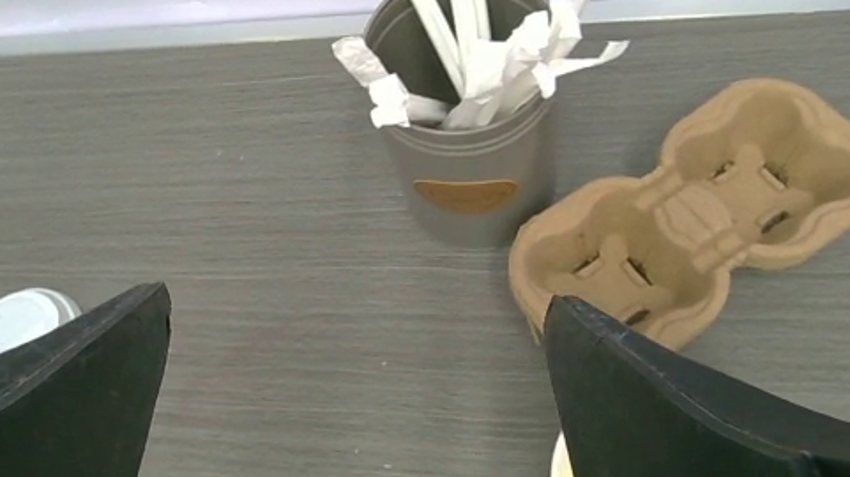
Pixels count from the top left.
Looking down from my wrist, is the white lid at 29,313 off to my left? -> Yep.
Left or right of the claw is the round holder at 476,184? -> right
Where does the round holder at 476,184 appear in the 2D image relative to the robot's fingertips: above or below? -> Above.
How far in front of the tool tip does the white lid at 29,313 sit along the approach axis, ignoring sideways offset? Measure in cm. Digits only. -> 19.3
